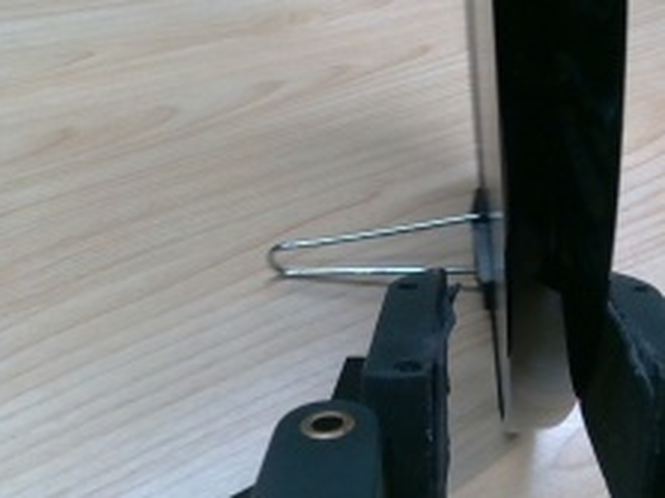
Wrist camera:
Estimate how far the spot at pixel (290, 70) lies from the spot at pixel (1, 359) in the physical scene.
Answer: 0.186 m
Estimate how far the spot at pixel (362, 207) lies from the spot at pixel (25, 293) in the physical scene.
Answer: 0.115 m
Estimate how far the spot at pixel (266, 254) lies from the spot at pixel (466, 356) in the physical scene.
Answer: 0.080 m
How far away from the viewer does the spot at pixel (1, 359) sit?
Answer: 0.207 m
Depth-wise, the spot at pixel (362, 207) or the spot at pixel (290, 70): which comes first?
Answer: the spot at pixel (362, 207)
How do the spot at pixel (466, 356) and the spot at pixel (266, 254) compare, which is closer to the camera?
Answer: the spot at pixel (466, 356)
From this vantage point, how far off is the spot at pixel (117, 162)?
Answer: 0.275 m
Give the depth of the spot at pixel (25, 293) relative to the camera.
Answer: 0.226 m
